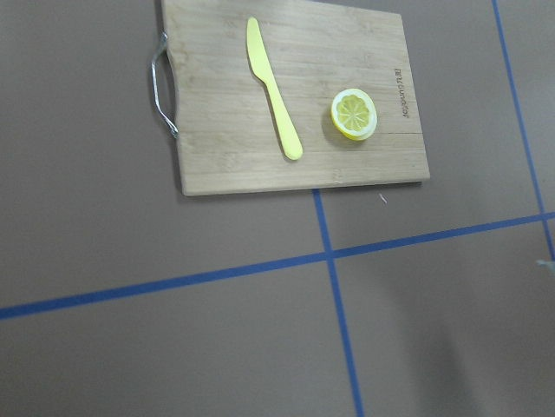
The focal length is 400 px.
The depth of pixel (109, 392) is 37.9 centimetres.
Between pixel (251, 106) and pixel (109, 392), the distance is 32.9 centimetres.
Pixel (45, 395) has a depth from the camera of 36.1 centimetres.
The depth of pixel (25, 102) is 39.3 centimetres.
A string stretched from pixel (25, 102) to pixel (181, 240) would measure 20.2 centimetres.
